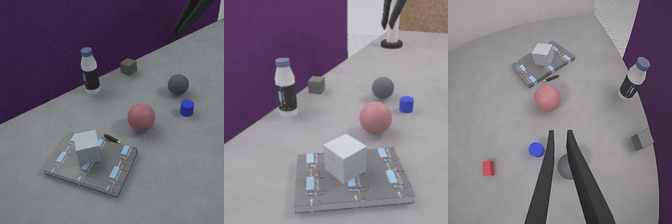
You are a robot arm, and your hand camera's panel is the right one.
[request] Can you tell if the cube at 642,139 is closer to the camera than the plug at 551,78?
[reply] Yes.
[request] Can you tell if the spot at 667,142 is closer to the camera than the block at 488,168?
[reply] No.
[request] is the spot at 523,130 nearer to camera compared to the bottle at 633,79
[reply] No.
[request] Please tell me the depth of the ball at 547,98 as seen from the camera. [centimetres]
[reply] 29.5 centimetres.
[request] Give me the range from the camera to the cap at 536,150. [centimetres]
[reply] 28.3 centimetres.
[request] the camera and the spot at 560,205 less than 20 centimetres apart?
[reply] No.
